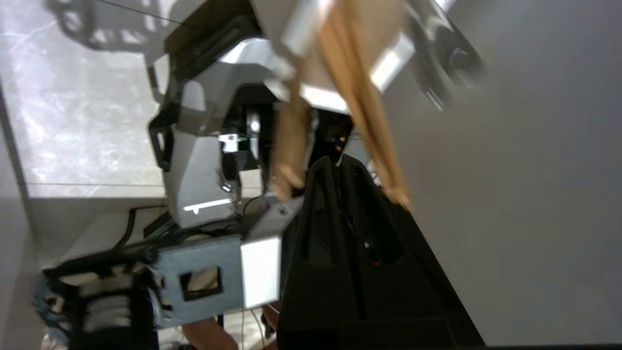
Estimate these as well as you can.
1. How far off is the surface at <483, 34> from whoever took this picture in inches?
22.1 inches
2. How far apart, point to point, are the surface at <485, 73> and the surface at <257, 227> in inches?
19.1 inches
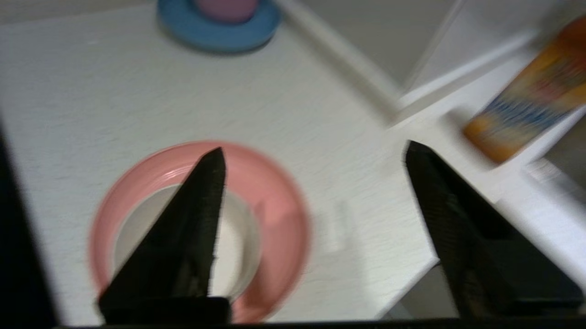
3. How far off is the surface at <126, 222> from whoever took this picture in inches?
10.4 inches
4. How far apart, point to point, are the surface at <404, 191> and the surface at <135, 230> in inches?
11.5 inches
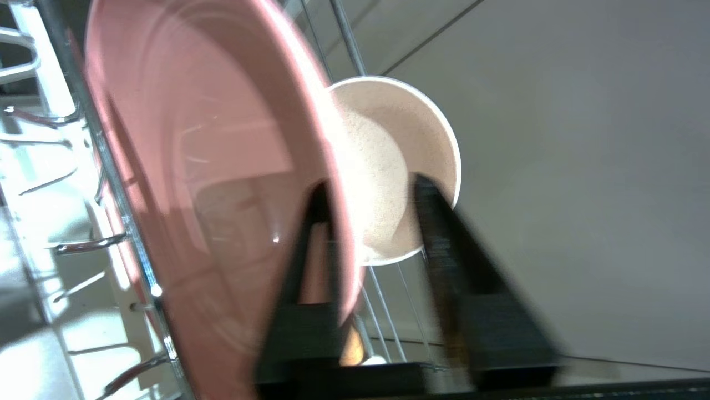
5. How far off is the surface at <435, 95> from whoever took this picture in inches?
14.0 inches
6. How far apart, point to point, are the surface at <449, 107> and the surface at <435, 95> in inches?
0.7 inches
